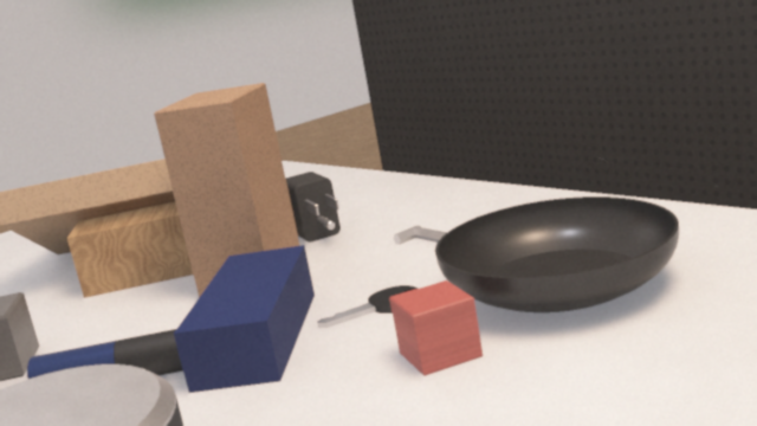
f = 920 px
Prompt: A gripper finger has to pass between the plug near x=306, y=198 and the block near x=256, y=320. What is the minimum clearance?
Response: 7 cm

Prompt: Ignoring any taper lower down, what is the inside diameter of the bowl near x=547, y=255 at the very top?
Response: 10 cm

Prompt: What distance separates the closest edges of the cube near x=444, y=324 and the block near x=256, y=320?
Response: 5 cm

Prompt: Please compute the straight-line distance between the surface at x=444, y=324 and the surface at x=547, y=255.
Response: 11 cm

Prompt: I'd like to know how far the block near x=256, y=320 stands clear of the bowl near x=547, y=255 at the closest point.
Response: 6 cm

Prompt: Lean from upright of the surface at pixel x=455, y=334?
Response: 0 deg

